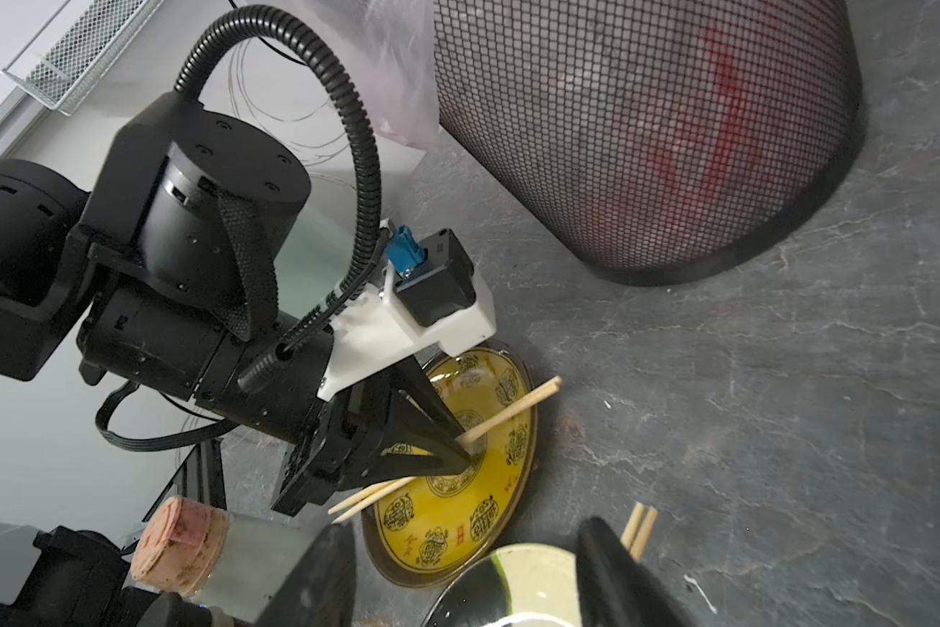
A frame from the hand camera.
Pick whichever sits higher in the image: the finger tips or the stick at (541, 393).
the stick at (541, 393)
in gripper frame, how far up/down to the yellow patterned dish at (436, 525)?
0.175 meters down
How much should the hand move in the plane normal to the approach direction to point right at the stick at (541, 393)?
0.043 meters right, then 0.094 meters down
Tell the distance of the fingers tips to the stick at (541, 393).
0.184 meters
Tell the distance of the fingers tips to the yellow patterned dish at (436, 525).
0.223 meters
